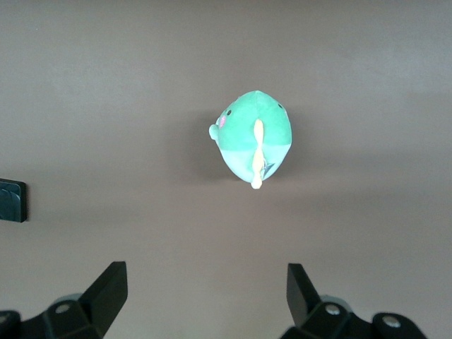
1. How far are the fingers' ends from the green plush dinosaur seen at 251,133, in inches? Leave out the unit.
8.5
